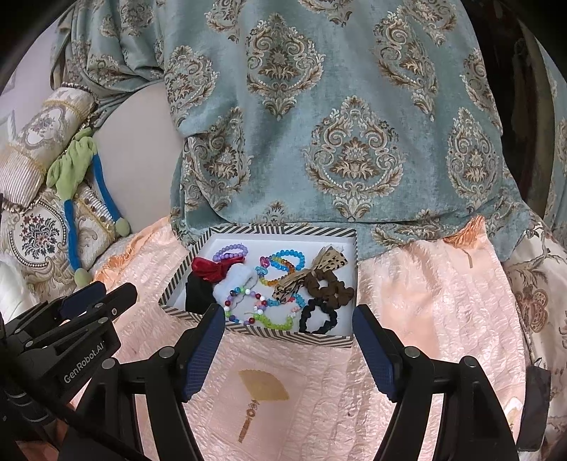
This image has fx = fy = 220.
The true width of the brown scrunchie at (335, 295) is 4.2 cm.
Weighing the striped-rimmed white box at (262, 239) against the black scrunchie at (329, 324) for camera distance, the nearer is the black scrunchie.
In the depth comparison of the striped box at (333, 232) and the brown scrunchie at (335, 295), the closer one is the brown scrunchie.
